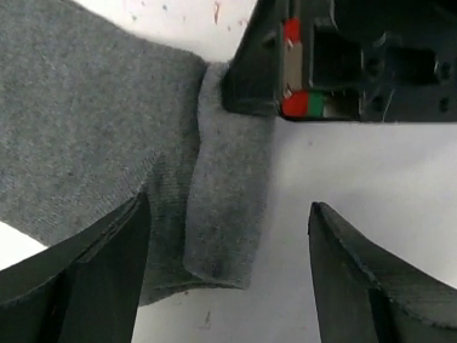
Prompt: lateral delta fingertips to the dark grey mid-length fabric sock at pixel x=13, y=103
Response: 85mm left.

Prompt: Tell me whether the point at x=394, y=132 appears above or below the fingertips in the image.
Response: Above.

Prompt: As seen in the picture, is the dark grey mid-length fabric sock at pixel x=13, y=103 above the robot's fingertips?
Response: Yes.

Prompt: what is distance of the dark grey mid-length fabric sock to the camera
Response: 182mm.

